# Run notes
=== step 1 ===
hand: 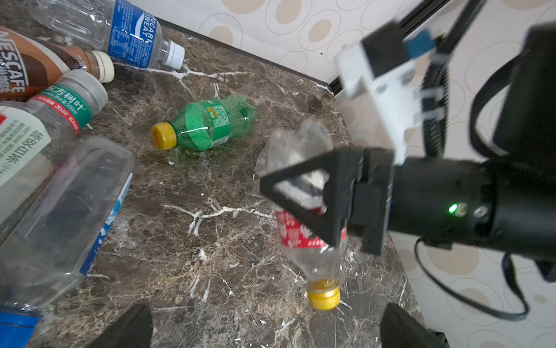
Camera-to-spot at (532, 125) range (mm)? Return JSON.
{"estimate_mm": 128}
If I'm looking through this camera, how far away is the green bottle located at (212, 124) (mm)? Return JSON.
{"estimate_mm": 302}
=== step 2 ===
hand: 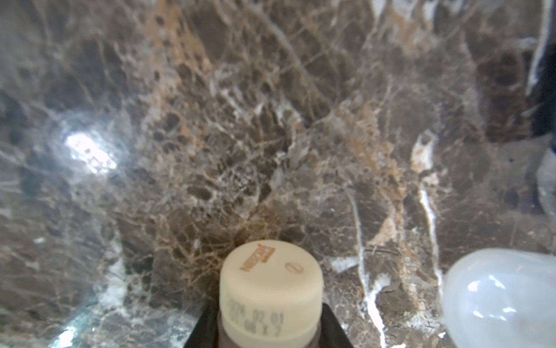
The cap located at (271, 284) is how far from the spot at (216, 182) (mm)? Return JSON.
{"estimate_mm": 35}
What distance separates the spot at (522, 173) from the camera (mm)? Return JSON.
{"estimate_mm": 127}
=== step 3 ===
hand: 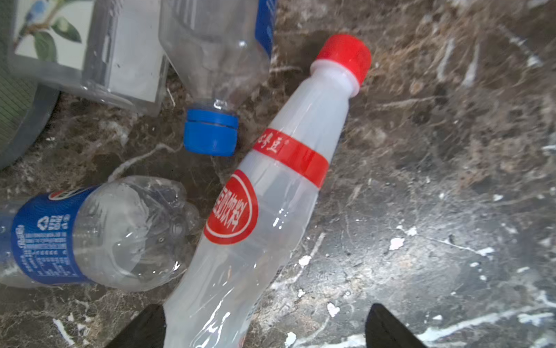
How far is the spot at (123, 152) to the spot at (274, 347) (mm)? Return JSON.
{"estimate_mm": 179}
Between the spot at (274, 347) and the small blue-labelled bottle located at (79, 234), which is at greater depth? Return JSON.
{"estimate": "spot at (274, 347)"}
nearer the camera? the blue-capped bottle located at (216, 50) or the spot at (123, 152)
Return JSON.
{"estimate": "blue-capped bottle located at (216, 50)"}
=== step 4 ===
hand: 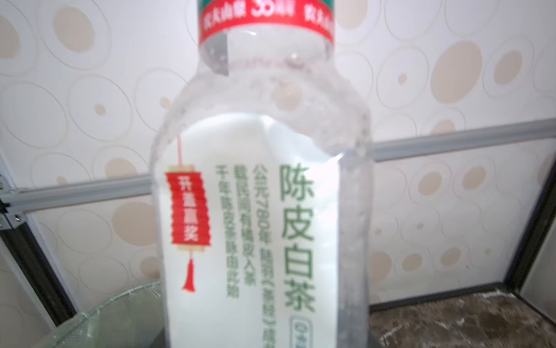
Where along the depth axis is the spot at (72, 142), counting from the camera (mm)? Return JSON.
{"estimate_mm": 404}
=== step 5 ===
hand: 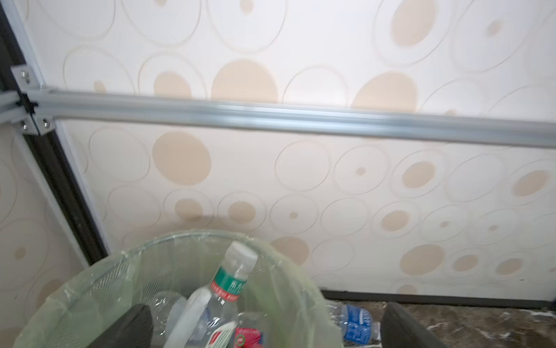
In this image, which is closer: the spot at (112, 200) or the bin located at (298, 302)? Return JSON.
{"estimate": "bin located at (298, 302)"}
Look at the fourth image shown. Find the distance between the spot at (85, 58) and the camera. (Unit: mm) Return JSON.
{"estimate_mm": 367}
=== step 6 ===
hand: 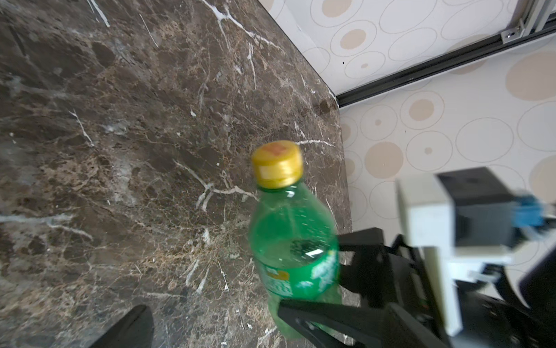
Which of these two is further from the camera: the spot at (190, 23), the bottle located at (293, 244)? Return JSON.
{"estimate": "spot at (190, 23)"}
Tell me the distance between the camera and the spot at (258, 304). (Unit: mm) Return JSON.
{"estimate_mm": 282}
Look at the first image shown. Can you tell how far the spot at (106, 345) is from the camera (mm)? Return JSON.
{"estimate_mm": 66}
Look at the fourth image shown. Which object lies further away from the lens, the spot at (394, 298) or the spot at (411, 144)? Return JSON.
{"estimate": "spot at (394, 298)"}
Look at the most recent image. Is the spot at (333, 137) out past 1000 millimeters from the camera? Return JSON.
{"estimate": false}
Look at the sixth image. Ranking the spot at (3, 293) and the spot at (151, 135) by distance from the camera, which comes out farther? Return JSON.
{"estimate": "spot at (151, 135)"}
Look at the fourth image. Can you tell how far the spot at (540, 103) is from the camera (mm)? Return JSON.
{"estimate_mm": 537}
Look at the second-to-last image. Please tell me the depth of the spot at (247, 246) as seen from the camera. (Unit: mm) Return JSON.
{"estimate_mm": 316}
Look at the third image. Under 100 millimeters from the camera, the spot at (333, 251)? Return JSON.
{"estimate": false}
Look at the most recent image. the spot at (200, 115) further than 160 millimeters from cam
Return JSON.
{"estimate": true}
